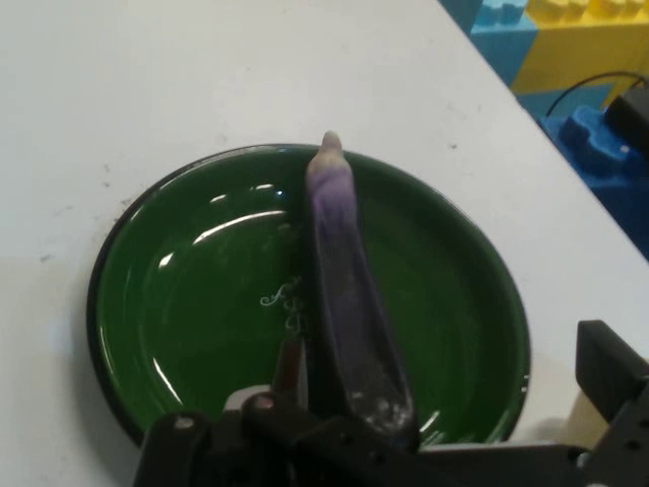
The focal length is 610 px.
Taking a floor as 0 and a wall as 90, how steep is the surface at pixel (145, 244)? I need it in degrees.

54

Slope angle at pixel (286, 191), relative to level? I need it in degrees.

42

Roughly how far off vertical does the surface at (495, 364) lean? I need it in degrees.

35

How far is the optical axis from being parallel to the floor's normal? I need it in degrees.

41

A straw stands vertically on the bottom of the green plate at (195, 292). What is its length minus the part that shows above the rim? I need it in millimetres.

30

